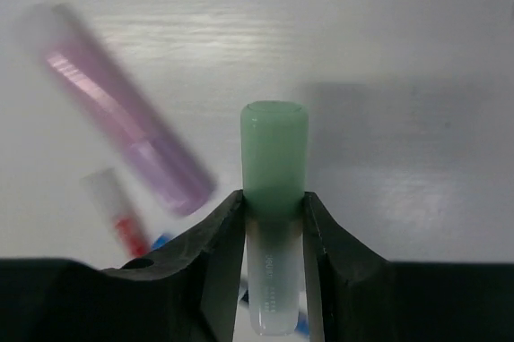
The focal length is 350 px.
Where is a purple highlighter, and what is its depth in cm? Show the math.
Location: (51, 31)
Edges: (31, 8), (202, 205)
Span in the image = √((202 − 31)² + (205 − 8)²) = 261 px
True span ≈ 12.7 cm
Distance from the camera = focal length × true span ÷ span in the image = 350 × 12.7 ÷ 261 = 17.0 cm
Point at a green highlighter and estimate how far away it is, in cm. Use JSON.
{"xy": [273, 125], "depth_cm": 11.6}
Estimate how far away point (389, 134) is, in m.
0.169
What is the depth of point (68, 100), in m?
0.181
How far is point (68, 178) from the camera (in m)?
0.196
